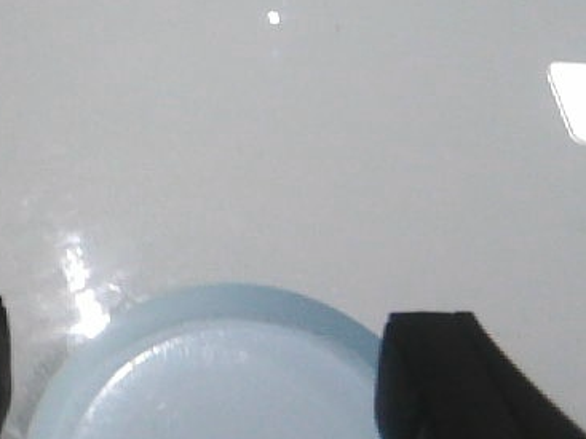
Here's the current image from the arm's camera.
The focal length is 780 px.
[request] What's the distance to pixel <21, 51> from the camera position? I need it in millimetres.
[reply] 498 mm
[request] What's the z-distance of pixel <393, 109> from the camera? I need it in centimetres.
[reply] 51.8 cm
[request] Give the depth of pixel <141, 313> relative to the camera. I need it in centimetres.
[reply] 38.8 cm
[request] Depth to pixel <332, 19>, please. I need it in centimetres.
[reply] 56.8 cm
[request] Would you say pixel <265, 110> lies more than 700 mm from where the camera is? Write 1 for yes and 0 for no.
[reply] 0
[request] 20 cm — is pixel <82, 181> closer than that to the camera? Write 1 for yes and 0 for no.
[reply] 0
